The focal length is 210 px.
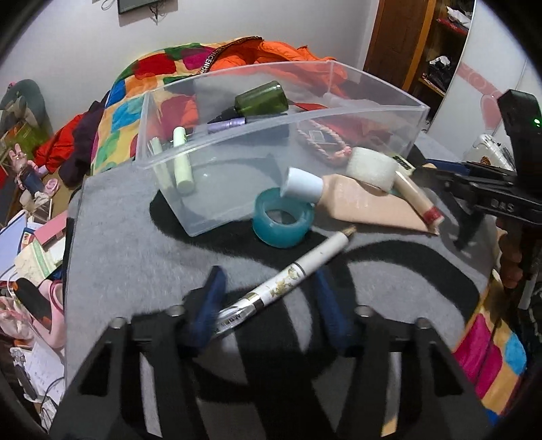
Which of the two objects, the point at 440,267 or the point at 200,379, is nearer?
the point at 200,379

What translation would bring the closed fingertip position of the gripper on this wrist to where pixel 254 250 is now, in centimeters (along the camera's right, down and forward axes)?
(-1.1, -1.3, 0.6)

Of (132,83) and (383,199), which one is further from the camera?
(132,83)

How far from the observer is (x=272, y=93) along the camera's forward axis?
0.200 m

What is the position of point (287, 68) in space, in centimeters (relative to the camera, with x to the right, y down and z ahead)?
(2.1, -19.5, 21.9)

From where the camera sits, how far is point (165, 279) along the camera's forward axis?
121 millimetres

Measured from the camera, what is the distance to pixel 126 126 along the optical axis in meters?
0.389

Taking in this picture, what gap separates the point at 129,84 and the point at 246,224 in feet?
2.242

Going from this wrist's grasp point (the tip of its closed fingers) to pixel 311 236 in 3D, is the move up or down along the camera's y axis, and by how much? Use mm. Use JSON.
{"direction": "up", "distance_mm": 22}

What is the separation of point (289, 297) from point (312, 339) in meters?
0.029

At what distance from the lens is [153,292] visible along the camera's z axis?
0.379ft

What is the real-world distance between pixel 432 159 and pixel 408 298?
175 mm

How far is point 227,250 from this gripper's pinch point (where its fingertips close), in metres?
0.033

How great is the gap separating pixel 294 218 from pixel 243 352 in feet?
0.322

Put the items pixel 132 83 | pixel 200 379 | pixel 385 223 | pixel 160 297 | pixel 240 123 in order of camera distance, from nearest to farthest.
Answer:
pixel 200 379 → pixel 160 297 → pixel 385 223 → pixel 240 123 → pixel 132 83

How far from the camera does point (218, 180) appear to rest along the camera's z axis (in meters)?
0.117

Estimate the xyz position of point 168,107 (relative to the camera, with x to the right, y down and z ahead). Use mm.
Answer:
(-117, -127, 192)

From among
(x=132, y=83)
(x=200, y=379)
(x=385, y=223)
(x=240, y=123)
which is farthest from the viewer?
(x=132, y=83)

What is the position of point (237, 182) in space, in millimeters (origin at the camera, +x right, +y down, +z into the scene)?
(-21, -23, 126)

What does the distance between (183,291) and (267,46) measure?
0.516 m

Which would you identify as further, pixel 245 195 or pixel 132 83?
pixel 132 83

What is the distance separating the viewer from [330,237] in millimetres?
143

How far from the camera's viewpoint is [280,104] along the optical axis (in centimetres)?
20.8

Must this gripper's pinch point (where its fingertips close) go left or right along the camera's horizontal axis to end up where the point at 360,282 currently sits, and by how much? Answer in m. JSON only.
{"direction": "right", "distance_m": 0.058}

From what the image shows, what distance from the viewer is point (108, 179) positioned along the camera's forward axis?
176 millimetres

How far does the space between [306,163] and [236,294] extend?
9.9cm

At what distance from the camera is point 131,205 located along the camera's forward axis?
0.159m
